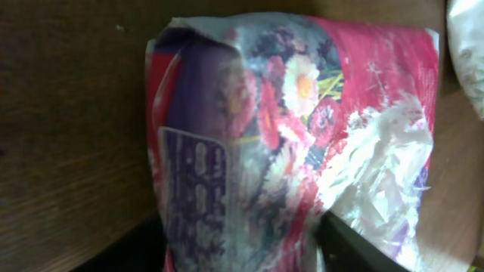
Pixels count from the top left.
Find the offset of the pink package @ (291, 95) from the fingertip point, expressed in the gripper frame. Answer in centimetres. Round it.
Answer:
1 cm right; 5 cm up; 0 cm back
